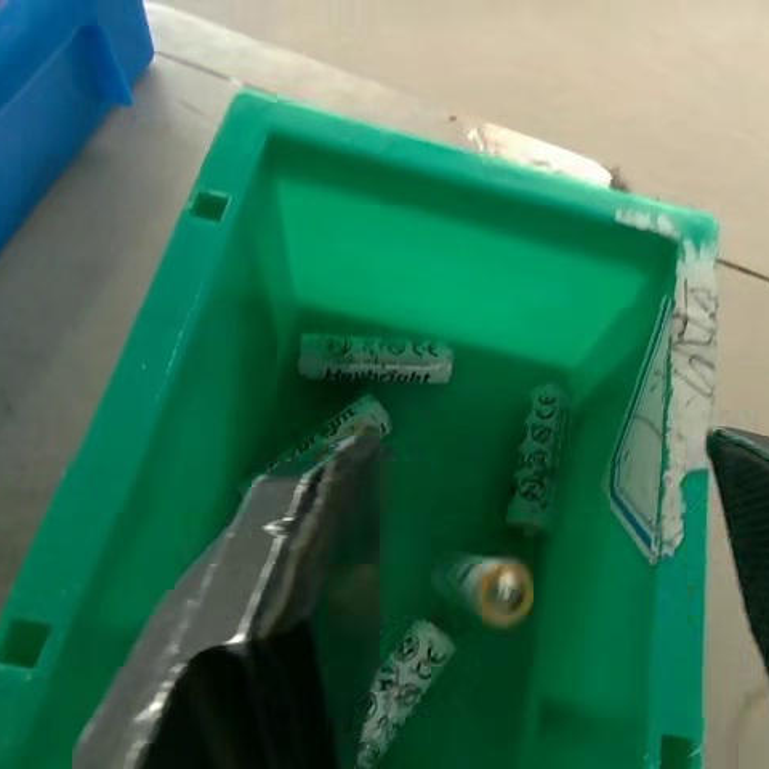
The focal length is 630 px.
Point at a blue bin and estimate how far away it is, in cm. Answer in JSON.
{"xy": [53, 63], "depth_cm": 18.2}
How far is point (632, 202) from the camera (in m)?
0.148
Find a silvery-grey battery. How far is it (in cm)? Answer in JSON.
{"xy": [334, 359], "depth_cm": 19.0}
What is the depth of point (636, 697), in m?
0.113
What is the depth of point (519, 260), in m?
0.162
